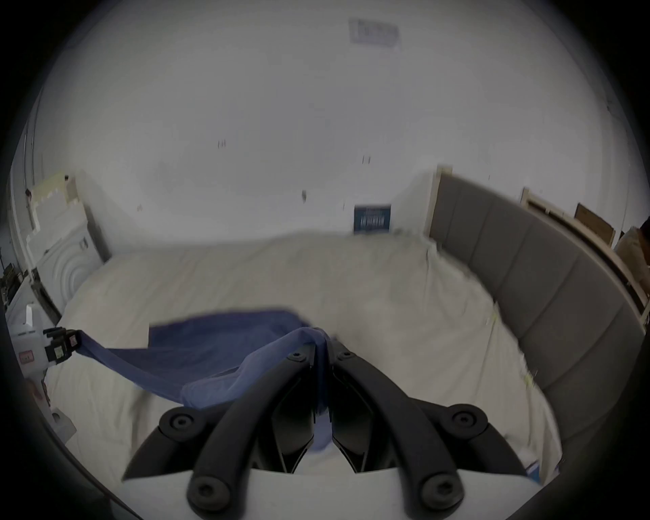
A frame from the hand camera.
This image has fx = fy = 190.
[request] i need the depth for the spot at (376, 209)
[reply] ~0.851 m
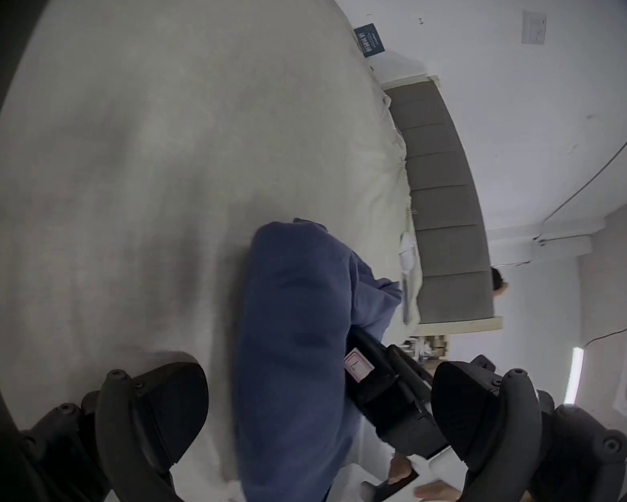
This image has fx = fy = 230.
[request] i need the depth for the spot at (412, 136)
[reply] ~0.822 m
